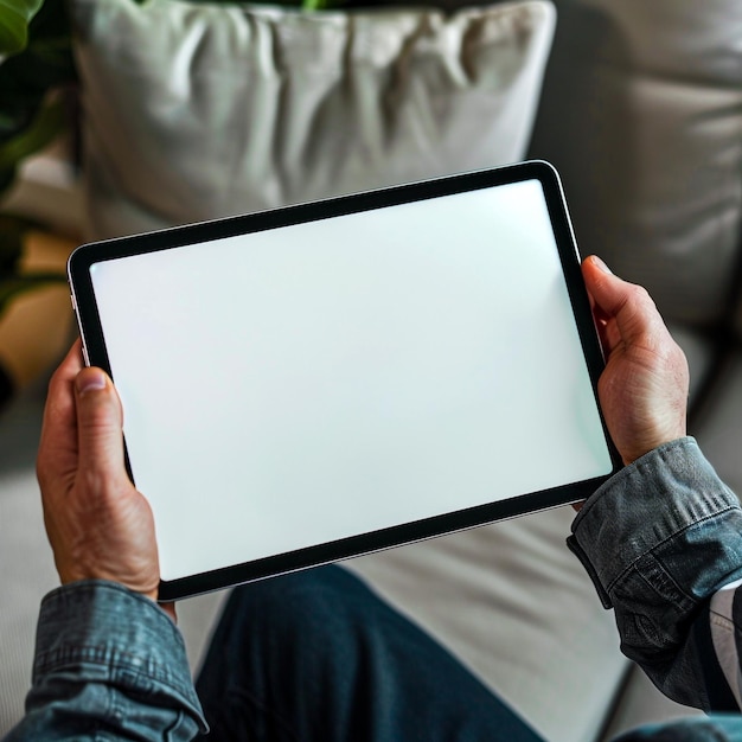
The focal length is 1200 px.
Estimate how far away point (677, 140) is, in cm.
72.0
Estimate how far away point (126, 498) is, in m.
0.548
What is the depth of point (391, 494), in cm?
58.2
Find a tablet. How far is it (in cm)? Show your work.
Location: (349, 371)
Endpoints: (126, 409), (595, 333)
Apparent size = √((595 - 126)² + (409 - 333)²) = 475 px
True size ≈ 23.0 cm
Distance from the camera = focal length × true size / apparent size = 1200 × 23.0 / 475 = 58.1 cm
